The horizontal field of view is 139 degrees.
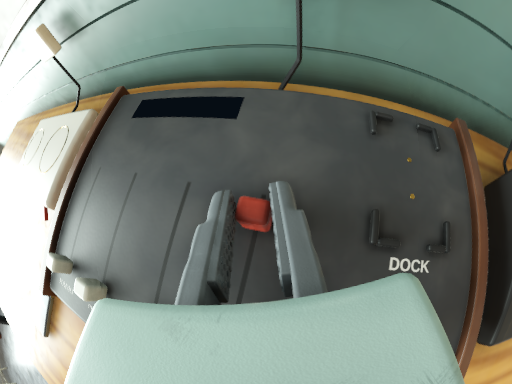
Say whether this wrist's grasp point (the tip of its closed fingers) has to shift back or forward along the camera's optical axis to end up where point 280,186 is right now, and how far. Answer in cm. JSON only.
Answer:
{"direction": "back", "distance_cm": 2.8}

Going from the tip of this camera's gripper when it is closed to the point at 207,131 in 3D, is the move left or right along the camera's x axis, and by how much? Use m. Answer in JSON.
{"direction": "left", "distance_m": 0.037}

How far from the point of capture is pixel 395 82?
21.3cm

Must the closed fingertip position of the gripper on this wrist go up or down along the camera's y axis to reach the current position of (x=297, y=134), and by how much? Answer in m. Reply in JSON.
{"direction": "up", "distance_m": 0.036}

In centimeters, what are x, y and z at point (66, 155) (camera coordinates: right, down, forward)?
(-27.7, -5.3, 21.6)

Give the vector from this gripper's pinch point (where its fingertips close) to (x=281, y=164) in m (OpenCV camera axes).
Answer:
(0.019, -0.012, 0.007)

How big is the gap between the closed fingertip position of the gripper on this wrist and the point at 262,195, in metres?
0.011

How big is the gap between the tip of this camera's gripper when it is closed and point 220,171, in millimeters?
27

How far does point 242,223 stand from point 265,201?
18mm

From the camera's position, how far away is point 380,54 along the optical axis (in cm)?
18.5

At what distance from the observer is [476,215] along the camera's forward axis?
101 millimetres

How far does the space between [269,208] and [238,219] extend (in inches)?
0.67

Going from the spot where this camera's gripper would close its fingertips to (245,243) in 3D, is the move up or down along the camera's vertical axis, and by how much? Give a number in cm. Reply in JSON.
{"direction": "down", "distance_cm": 3.8}

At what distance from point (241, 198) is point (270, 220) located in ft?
0.069

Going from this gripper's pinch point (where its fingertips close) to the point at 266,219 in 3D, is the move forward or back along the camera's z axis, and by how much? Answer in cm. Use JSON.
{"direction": "back", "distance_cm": 2.9}

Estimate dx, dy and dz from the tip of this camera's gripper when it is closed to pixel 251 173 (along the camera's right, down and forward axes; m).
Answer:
(-0.001, -0.006, 0.008)

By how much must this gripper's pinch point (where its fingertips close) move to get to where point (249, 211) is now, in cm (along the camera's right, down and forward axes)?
(-0.1, 1.6, -2.8)

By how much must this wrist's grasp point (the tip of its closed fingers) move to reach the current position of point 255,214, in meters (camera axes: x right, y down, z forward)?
(0.002, 0.018, -0.029)

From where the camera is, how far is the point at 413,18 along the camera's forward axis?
0.122 m

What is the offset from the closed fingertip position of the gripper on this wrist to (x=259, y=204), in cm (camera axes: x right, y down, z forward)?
(0.4, 1.3, -2.7)
